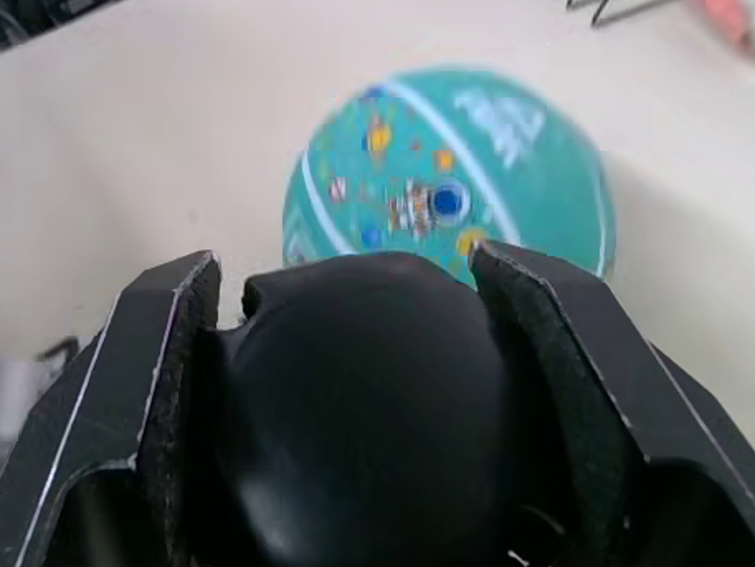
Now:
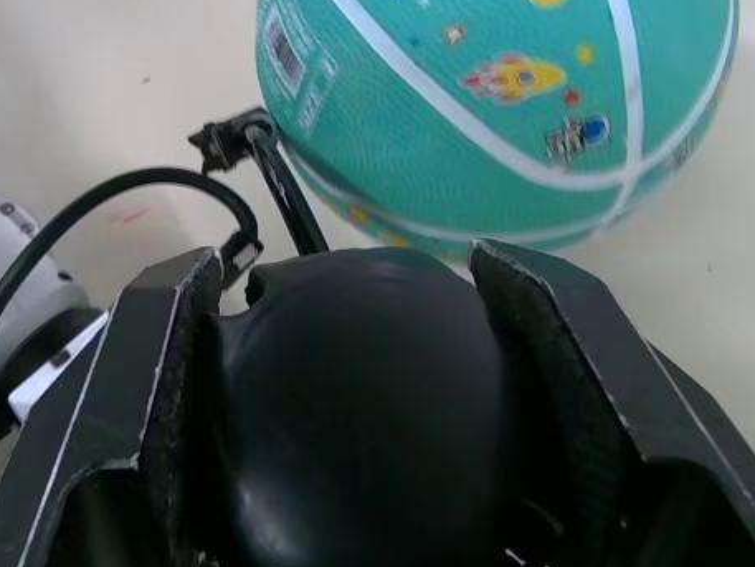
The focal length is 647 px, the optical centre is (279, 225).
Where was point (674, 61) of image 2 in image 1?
hidden
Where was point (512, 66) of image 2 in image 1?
hidden
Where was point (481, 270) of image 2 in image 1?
on the gripper
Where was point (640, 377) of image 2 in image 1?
on the gripper
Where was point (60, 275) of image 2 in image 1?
hidden
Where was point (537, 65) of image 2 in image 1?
hidden
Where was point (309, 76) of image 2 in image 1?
hidden
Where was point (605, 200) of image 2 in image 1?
hidden
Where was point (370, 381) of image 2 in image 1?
on the gripper
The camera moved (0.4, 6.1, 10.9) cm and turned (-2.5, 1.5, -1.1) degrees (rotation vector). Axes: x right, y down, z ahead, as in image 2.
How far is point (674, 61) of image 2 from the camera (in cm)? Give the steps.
Match in image 1: hidden, so can't triangulate
Depth ≈ 17.3 cm
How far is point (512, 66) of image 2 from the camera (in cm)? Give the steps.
Match in image 1: hidden, so can't triangulate
Depth ≈ 17.1 cm
